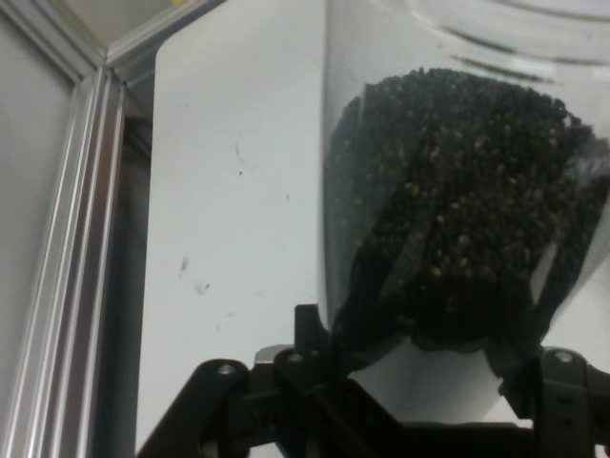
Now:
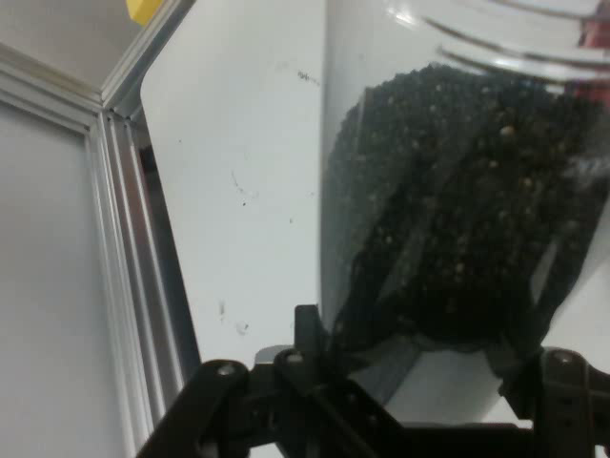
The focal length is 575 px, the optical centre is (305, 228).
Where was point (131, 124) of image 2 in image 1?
[125, 90]
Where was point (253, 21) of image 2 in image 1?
[299, 19]
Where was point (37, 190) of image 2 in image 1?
[12, 110]
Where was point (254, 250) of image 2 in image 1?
[239, 217]
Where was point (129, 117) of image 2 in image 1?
[125, 83]
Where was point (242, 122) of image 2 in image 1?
[261, 101]
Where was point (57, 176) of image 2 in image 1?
[36, 107]
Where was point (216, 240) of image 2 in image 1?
[198, 201]
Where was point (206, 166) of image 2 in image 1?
[208, 132]
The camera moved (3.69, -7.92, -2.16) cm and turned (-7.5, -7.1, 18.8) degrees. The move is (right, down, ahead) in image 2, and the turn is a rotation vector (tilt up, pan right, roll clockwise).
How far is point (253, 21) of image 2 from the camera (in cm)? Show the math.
Match in image 1: (299, 19)
Lens distortion: small
With the camera's turn undone = (299, 19) rotated by (7.5, 7.1, -18.8) degrees = (287, -67)
Disparity in y = -67 − 21 = -88 px
Pixels from centre = -67 − 228 = -295 px
Depth = (focal length × move down − pixels from centre × move ahead) ÷ disparity = (575 × (-7.92) − (-295) × (-2.16)) ÷ (-88) = (-4554 − 637.2) ÷ (-88) = -5191.2 ÷ (-88) = 59.0 cm
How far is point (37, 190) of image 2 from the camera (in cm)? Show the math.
Match in image 1: (12, 110)
Lens distortion: small
With the camera's turn undone = (12, 110) rotated by (7.5, 7.1, -18.8) degrees = (57, 127)
Disparity in y = 127 − 190 = -63 px
Pixels from centre = 127 − 228 = -101 px
Depth = (focal length × move down − pixels from centre × move ahead) ÷ disparity = (575 × (-7.92) − (-101) × (-2.16)) ÷ (-63) = (-4554 − 218.16) ÷ (-63) = -4772.16 ÷ (-63) = 75.7 cm
